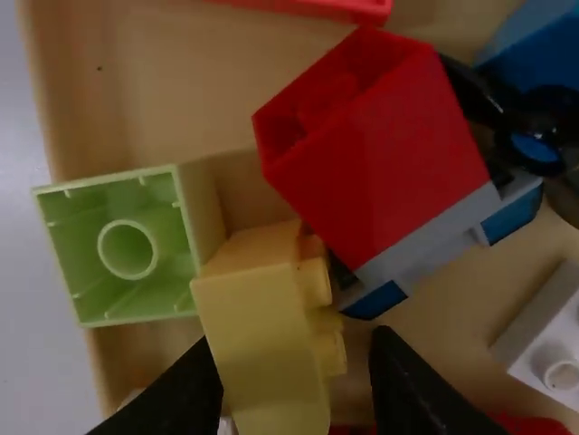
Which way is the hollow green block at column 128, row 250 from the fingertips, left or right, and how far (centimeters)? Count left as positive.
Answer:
4.0
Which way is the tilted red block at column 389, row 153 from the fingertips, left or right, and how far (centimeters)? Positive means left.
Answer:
-1.5
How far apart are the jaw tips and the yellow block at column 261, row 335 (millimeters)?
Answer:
31
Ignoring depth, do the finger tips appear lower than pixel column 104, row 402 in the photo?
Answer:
no
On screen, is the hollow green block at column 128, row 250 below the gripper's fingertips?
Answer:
no
